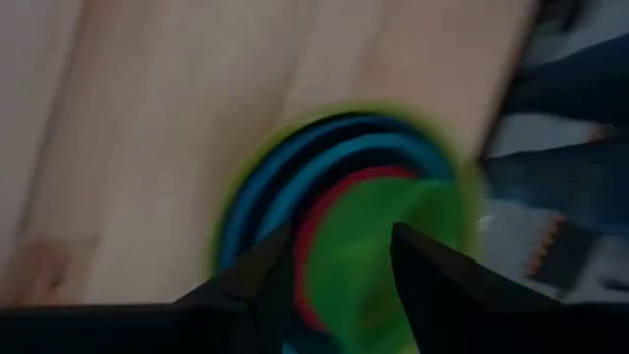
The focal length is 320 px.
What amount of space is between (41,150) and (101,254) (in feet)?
0.249

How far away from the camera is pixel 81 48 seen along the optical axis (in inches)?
7.47

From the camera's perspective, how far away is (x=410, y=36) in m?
0.259

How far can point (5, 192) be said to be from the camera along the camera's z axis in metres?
0.192

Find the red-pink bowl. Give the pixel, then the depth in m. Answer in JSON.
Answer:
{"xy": [313, 228], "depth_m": 0.176}

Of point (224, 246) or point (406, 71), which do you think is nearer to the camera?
point (224, 246)

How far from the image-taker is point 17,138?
18.9 cm

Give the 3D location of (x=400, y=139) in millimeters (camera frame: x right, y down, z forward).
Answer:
(49, -24, 189)

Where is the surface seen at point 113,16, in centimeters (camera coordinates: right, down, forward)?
(-12.4, -10.0, 19.2)

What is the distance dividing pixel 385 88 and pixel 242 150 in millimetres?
127

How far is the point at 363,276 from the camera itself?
17.2 centimetres

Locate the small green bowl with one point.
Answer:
[378, 251]

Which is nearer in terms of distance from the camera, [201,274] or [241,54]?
[241,54]

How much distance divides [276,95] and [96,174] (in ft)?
0.430

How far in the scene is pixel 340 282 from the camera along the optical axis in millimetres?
173

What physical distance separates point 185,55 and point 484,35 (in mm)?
252

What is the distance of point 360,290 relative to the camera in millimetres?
172

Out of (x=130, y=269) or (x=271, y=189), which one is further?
(x=130, y=269)

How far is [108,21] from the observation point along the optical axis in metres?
0.191
